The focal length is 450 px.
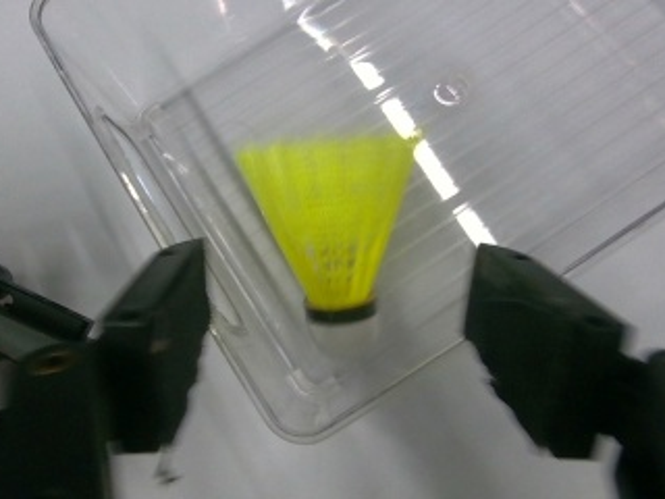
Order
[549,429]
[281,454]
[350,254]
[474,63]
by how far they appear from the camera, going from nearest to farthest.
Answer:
[549,429] < [350,254] < [281,454] < [474,63]

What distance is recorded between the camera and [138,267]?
0.196 meters

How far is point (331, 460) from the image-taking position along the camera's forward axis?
0.182 m

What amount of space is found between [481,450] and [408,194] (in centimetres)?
10.7

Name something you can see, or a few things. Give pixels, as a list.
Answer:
- yellow shuttlecock [331,219]
- clear plastic tray [92,115]

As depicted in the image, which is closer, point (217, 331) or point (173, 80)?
point (217, 331)

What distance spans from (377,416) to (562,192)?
12.2 cm

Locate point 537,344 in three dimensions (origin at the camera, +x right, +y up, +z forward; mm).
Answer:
(33, -15, 76)

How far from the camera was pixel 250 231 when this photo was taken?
0.199m

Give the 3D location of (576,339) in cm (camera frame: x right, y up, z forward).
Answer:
(3.5, -1.3, 6.9)

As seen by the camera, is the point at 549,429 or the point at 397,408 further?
the point at 397,408

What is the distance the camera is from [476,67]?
21.0 cm

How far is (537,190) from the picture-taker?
0.200m

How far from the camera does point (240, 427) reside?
185 mm

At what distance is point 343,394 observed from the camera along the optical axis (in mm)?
187

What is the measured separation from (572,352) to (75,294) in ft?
0.645

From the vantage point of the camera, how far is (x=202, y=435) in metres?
0.184

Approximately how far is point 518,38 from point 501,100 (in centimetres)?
3.2
